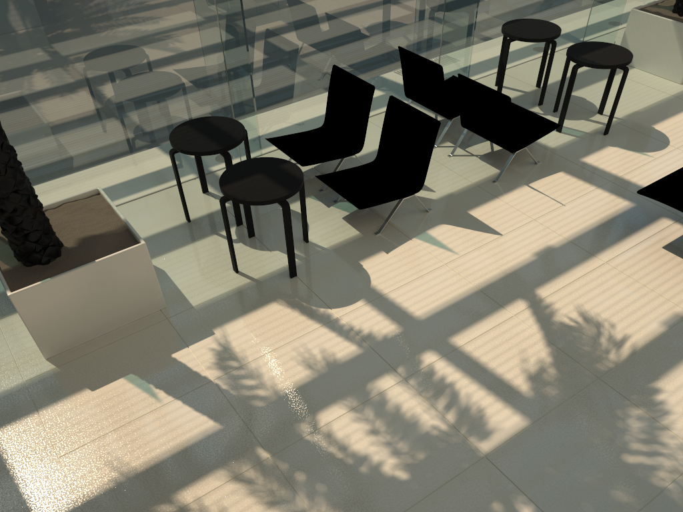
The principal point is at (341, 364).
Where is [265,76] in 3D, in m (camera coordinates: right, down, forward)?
(-0.78, -2.95, 5.95)

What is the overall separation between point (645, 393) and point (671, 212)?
2441 millimetres

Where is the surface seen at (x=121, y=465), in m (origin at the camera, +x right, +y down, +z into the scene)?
(-1.43, 0.66, 3.79)

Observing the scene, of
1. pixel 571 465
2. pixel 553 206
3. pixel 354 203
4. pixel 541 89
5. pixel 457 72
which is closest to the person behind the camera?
pixel 571 465

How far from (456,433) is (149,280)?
2.62 meters

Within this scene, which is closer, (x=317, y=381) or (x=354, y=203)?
(x=317, y=381)

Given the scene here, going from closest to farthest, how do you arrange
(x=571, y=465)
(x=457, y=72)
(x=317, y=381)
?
(x=571, y=465) → (x=317, y=381) → (x=457, y=72)

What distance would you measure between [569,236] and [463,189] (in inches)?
47.0

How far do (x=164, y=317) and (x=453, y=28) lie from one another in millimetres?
4897

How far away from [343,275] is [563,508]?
8.55 feet

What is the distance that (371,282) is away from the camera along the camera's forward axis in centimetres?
497

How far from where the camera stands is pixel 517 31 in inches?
266

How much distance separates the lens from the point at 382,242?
535 cm

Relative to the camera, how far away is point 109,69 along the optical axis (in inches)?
199

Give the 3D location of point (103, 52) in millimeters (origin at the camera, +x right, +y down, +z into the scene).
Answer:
(-2032, -2659, 4956)

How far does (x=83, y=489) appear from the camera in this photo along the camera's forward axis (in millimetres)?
3672

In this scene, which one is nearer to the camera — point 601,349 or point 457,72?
point 601,349

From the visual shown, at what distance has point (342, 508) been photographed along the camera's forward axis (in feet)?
11.6

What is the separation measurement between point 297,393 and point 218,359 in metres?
0.70

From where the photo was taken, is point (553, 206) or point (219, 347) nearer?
point (219, 347)

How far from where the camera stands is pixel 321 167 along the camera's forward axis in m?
6.28

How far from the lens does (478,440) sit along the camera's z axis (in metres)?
3.86

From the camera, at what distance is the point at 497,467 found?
12.2 ft
